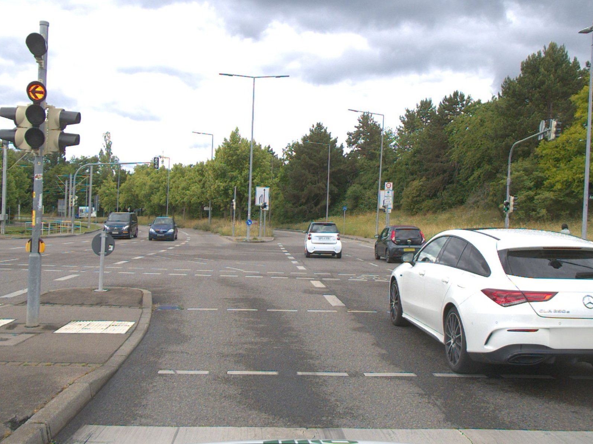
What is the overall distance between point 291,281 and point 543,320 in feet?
33.1

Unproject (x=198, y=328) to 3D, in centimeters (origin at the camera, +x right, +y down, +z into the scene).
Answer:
(-138, 143, 839)

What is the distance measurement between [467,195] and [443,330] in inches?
2524

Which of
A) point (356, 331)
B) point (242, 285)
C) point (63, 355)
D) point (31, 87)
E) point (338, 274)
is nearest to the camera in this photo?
point (63, 355)

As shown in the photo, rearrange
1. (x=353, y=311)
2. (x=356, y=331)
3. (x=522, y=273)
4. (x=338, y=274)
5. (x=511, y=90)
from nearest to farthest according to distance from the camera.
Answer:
(x=522, y=273) < (x=356, y=331) < (x=353, y=311) < (x=338, y=274) < (x=511, y=90)

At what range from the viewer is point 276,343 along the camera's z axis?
7521mm

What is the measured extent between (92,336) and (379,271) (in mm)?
12718

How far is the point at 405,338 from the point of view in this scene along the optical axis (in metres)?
7.85

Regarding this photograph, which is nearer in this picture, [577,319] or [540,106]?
[577,319]

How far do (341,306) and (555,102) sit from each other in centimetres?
4851

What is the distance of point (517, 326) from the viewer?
5.16 metres

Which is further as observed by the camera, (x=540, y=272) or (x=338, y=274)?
(x=338, y=274)

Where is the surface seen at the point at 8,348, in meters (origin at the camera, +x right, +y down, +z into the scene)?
(-3.23, 1.36, 6.63)

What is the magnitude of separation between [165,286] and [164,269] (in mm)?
4966

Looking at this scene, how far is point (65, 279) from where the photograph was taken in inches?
556

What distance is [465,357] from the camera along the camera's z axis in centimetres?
594

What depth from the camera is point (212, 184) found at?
61.8 m

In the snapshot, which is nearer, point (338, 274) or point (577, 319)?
point (577, 319)

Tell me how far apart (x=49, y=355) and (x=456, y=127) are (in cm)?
6570

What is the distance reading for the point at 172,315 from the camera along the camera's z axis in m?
9.45

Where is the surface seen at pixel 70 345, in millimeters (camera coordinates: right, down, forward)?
(-2610, 1369, 6860)

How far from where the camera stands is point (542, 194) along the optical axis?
159 feet

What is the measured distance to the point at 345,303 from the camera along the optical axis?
36.4 ft
